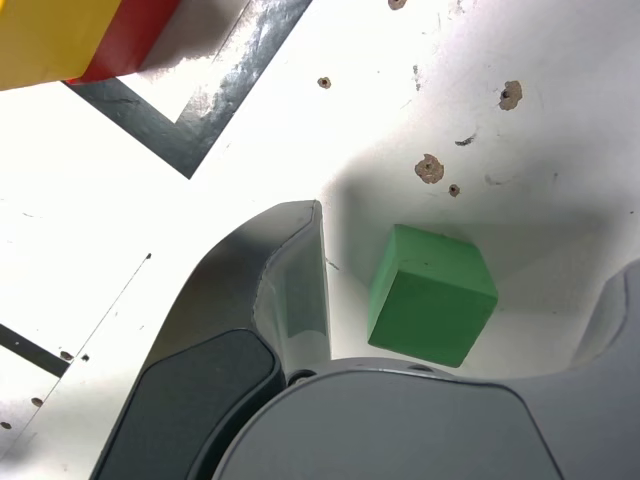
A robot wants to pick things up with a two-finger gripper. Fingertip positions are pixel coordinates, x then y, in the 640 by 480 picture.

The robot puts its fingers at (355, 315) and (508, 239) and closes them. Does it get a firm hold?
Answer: Yes

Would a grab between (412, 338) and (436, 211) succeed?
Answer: Yes

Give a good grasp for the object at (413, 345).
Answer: [[336, 252], [504, 308]]

